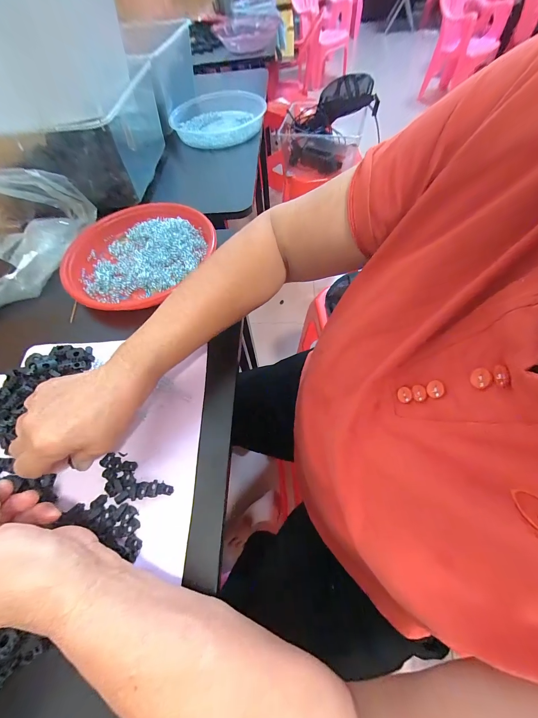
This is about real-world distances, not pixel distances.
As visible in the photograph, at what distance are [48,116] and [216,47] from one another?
2.064 ft

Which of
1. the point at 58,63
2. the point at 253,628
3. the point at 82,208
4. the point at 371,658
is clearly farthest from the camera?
the point at 58,63

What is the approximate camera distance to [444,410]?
18.0 cm

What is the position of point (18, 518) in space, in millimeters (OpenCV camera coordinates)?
(-204, 130, 215)

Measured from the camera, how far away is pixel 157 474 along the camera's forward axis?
27.1cm

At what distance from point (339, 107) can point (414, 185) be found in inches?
45.09

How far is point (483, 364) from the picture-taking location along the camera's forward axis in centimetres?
16.0

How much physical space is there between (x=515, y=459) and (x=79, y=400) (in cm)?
31.0

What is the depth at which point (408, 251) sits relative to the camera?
20.2 cm

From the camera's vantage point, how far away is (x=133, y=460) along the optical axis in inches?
11.12

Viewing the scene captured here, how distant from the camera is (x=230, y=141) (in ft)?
2.025

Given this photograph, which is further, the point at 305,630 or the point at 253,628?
the point at 305,630

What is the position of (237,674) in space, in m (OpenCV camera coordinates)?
(-0.020, 0.200, 0.167)

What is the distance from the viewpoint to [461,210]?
6.72 inches

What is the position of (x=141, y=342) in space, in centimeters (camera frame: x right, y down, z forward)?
(-12.0, -1.6, 24.9)

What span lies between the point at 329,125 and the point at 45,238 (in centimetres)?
109.6

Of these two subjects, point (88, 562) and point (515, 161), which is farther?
point (88, 562)

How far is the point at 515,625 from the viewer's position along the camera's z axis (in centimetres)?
12.8

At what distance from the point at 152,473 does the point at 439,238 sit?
0.326 meters

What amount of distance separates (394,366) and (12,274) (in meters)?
0.532

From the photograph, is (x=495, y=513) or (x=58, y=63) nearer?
(x=495, y=513)

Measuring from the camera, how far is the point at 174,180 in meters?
0.701

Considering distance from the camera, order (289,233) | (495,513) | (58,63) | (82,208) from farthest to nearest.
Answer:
1. (58,63)
2. (82,208)
3. (289,233)
4. (495,513)
